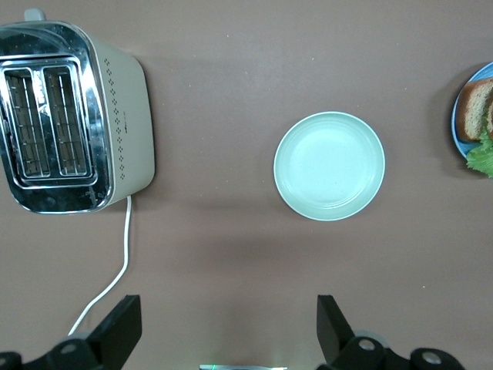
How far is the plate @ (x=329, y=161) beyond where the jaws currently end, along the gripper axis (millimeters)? Roughly 399 mm.
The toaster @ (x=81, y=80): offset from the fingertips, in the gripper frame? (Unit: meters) Shift 0.203 m left, 0.180 m up and 0.227 m forward.
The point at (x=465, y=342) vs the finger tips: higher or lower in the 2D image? The point at (x=465, y=342) is lower in the 2D image.
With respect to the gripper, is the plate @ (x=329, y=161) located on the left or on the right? Right, no doubt.
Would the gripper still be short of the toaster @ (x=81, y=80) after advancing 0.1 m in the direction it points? Yes.
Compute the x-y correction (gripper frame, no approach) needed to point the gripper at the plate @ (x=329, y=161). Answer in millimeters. Aligning the claw with the plate @ (x=329, y=161) in the gripper's frame takes 159 mm right and 78 mm up.
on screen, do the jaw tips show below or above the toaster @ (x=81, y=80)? In the photo, the jaw tips are below the toaster @ (x=81, y=80).
